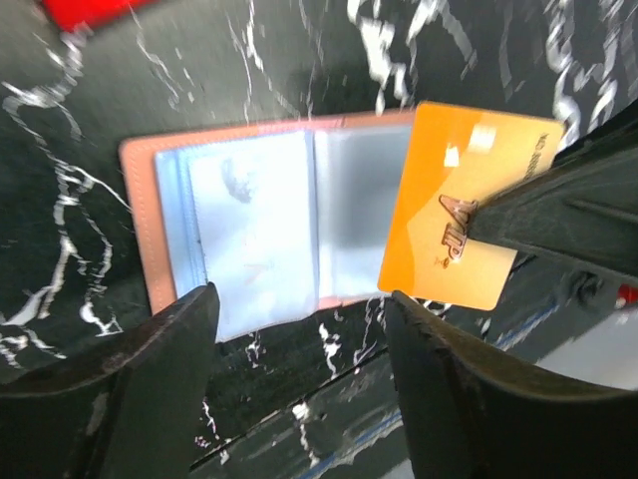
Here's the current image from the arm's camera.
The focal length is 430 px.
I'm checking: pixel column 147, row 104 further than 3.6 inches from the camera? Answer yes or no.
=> yes
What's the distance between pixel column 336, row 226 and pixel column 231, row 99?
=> 3.2 inches
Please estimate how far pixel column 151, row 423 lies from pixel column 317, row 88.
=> 6.4 inches
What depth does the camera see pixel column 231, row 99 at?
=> 7.2 inches
